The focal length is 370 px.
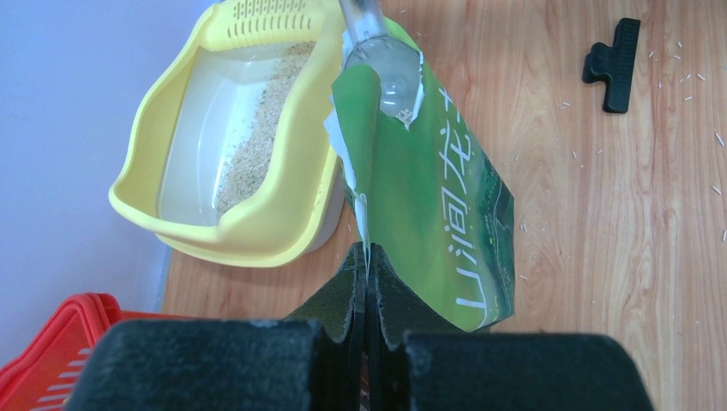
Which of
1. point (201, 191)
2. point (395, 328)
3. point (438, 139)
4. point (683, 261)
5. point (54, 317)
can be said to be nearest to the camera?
point (395, 328)

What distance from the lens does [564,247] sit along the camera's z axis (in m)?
0.367

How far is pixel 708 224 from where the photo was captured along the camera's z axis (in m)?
0.323

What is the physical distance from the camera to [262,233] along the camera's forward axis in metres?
0.363

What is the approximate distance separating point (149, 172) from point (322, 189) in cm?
25.3

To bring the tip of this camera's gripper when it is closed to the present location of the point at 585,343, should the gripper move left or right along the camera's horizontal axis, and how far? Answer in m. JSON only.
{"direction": "right", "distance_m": 0.021}

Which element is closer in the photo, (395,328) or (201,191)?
(395,328)

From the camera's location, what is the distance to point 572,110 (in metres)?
0.390

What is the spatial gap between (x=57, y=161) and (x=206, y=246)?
0.269 m

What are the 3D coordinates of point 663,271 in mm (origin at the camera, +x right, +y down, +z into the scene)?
(264, 57, 330)

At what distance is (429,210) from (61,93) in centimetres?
55.0

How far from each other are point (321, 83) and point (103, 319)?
28.2cm

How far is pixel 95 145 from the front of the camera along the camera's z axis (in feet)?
1.723

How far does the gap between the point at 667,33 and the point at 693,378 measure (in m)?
0.324

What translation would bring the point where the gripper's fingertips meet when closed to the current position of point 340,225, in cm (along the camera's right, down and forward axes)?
(-3.6, 0.4, 32.7)

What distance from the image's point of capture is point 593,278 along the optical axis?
35.1cm

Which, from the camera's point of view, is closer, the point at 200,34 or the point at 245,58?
the point at 200,34

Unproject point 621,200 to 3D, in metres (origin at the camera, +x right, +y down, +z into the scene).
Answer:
(0.242, -0.008, 0.355)

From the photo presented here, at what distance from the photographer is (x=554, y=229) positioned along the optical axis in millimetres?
374

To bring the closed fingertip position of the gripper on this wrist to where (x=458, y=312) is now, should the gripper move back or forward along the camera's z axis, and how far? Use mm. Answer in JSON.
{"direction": "forward", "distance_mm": 44}

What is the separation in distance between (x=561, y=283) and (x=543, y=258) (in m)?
0.030

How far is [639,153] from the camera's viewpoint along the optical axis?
0.356 meters

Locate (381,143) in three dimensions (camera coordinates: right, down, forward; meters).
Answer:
(0.005, -0.029, 0.165)

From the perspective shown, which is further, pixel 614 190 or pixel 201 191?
pixel 201 191

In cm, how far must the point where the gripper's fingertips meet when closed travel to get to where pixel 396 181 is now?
3.7

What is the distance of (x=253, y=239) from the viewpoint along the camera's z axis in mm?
366

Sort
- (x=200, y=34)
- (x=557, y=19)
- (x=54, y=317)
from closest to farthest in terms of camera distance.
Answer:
(x=54, y=317) → (x=557, y=19) → (x=200, y=34)
